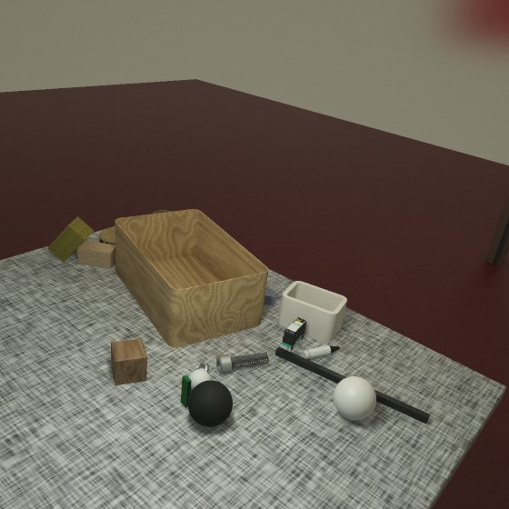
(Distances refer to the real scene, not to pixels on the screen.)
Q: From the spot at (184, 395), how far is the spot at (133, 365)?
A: About 0.098 m.
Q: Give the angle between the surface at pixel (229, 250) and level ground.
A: About 90 deg.
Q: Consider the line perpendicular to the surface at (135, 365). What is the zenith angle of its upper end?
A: About 90 deg.
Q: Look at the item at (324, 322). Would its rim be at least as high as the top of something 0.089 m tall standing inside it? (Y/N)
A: N.
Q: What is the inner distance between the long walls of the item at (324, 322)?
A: About 0.062 m.
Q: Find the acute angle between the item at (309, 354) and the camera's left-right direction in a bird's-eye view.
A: About 26 deg.
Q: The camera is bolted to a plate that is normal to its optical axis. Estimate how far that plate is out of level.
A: About 63 deg.
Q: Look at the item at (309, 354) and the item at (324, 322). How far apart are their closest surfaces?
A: About 0.026 m.
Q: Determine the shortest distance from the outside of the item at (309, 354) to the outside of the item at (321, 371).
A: About 0.006 m.
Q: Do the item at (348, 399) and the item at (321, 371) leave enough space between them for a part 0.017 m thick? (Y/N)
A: Y.
